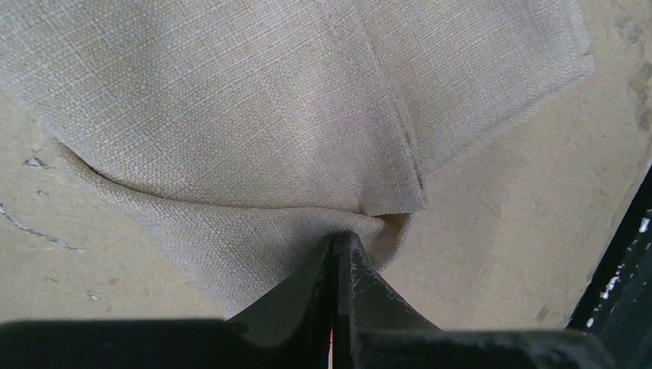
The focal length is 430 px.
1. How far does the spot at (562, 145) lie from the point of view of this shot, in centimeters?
~16.3 cm.
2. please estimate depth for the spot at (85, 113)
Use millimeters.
~121 mm.
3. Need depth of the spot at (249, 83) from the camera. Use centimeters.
~12.9 cm.
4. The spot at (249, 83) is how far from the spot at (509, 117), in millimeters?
~93 mm.
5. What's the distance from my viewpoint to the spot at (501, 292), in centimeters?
~19.2 cm.
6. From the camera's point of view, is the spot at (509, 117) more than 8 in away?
No.
